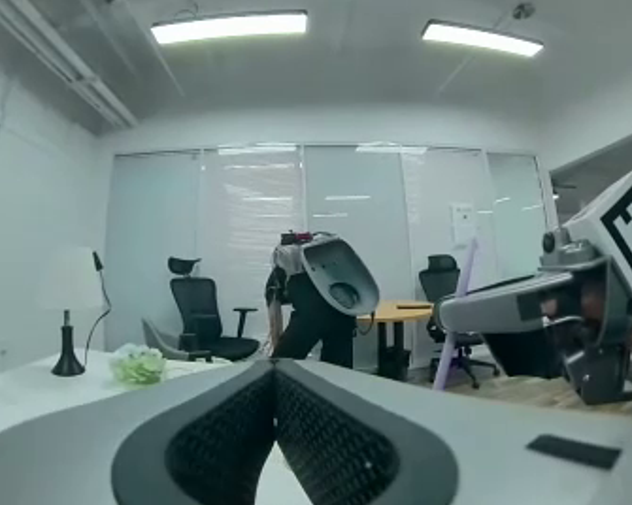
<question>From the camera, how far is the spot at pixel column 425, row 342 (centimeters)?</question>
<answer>296.3 centimeters.</answer>
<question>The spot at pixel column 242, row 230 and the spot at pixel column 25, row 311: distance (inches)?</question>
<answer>87.8 inches.</answer>
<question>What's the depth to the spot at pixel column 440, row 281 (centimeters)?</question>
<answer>285.6 centimeters.</answer>
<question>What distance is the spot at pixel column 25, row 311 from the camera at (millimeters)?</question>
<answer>1712 millimeters.</answer>
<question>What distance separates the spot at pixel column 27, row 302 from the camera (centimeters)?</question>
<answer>173.5 centimeters.</answer>
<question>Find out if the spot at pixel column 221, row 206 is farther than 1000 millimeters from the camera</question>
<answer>Yep.</answer>
